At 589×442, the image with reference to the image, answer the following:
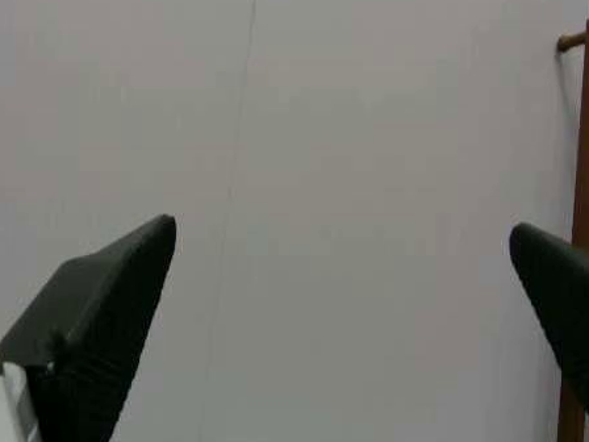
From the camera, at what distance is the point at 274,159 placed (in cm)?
66.1

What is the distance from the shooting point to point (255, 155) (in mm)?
650

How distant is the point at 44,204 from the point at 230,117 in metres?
0.259

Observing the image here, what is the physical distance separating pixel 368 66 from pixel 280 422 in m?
0.465

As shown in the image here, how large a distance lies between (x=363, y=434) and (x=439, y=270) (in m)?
0.261

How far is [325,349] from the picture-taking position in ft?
2.194

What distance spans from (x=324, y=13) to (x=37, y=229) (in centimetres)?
48.8

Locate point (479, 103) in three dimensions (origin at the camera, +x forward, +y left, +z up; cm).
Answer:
(83.0, -36.3, 17.3)

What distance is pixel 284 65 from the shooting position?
0.680 m

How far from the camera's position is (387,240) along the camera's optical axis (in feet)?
2.397

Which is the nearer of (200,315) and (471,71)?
(200,315)

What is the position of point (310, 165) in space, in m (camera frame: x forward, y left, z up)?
(0.685, -0.027, 0.067)

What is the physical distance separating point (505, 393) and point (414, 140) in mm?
415

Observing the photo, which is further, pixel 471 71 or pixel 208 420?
pixel 471 71

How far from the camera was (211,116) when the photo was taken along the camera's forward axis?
2.058 feet

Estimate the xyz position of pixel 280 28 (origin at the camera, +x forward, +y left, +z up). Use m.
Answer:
(0.681, 0.021, 0.228)

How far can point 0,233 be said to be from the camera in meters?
0.516

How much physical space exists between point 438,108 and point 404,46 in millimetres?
108

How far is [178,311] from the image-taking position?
23.12 inches

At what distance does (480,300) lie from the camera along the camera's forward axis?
0.804 metres
